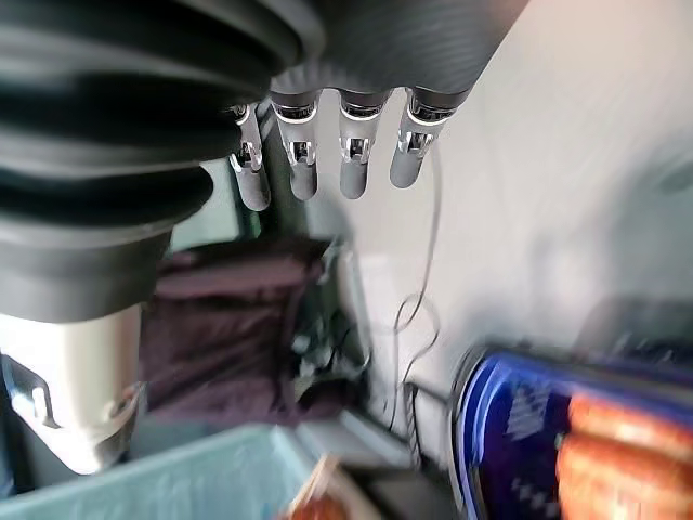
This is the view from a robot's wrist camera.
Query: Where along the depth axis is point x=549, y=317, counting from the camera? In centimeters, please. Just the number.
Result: 65.8
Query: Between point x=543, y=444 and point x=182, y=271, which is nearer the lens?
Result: point x=543, y=444
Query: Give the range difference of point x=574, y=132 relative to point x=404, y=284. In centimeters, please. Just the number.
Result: -42.2
